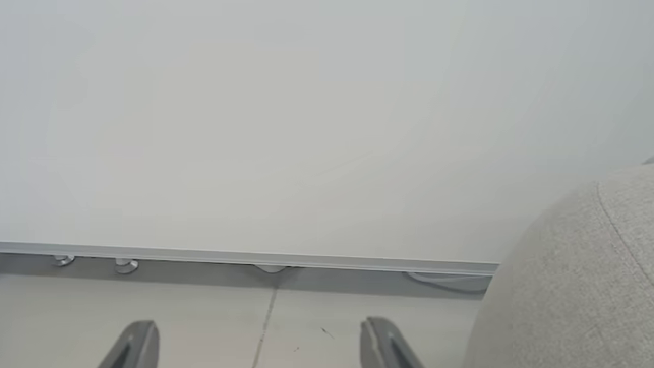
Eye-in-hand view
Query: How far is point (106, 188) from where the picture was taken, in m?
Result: ~0.674m
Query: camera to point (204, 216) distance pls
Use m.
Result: ~0.691m
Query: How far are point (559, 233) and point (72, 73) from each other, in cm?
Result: ~54.6cm
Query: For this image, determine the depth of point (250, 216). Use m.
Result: ~0.689m
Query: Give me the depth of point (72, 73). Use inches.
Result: ~23.7in
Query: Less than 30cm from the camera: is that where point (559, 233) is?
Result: no
